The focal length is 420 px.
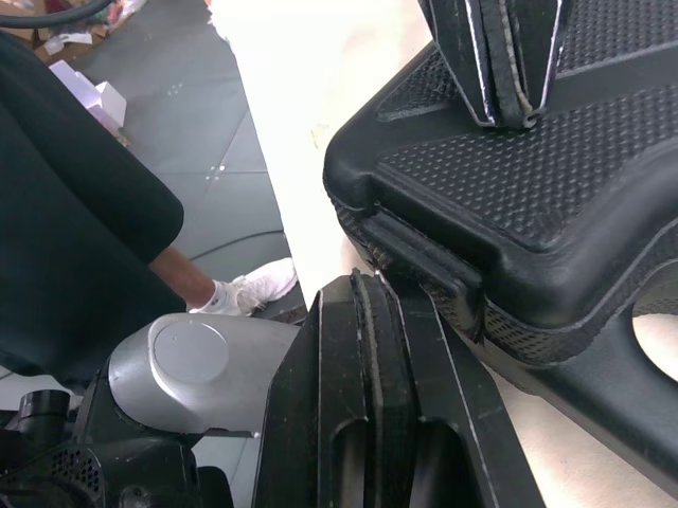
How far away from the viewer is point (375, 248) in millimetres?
91

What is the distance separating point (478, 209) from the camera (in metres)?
0.069

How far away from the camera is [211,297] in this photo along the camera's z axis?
0.881 meters

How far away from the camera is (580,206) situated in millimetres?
66

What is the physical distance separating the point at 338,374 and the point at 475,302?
0.091ft

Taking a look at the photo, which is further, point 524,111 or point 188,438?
point 188,438

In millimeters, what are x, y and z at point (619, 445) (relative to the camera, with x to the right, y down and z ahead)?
(50, 34, 72)

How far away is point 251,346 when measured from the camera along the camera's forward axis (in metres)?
0.376

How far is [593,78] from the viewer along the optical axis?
7.8 cm

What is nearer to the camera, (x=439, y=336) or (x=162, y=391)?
(x=439, y=336)

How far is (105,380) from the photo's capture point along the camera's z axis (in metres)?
0.328

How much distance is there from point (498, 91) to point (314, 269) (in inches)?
3.37

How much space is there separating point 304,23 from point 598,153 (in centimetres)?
22.9

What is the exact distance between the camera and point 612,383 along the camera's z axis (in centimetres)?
7.3

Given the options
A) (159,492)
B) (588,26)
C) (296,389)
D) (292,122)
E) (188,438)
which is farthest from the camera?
(188,438)

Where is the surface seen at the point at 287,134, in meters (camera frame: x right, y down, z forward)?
(-0.025, -0.057, 0.197)

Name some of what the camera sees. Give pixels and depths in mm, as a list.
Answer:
- small black latch (425, 266): 77 mm

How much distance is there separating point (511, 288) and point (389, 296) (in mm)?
22
